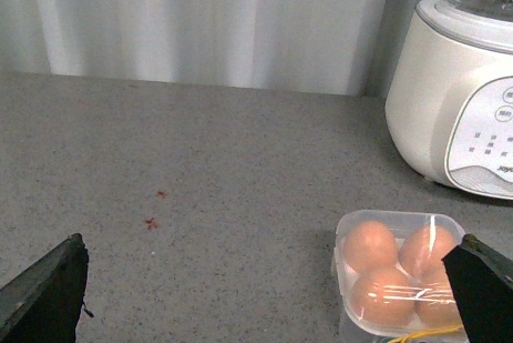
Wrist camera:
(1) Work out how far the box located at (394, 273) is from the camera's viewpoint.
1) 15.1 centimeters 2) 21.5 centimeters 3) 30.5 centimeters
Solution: 3
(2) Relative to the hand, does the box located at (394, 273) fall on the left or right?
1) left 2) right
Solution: 2
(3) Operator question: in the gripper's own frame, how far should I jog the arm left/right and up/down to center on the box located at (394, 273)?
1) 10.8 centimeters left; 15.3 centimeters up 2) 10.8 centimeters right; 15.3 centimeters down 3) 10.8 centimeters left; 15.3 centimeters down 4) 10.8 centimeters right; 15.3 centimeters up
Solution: 2
